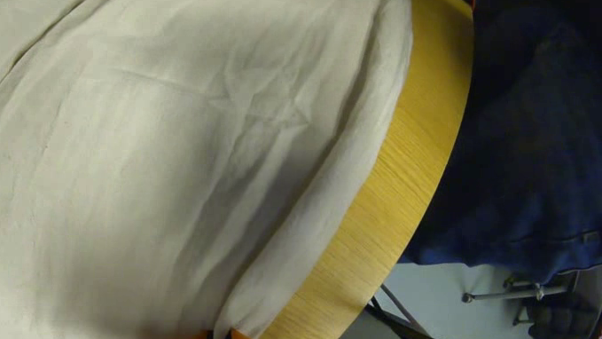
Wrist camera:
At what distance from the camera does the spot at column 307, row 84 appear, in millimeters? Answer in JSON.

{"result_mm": 169}

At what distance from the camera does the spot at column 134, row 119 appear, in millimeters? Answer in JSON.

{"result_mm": 129}

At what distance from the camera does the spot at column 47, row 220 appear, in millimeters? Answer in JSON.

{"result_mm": 100}

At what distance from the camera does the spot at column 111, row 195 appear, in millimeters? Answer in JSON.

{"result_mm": 117}

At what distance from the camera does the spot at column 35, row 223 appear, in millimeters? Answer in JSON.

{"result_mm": 97}

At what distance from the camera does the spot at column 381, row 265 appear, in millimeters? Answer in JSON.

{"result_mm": 157}

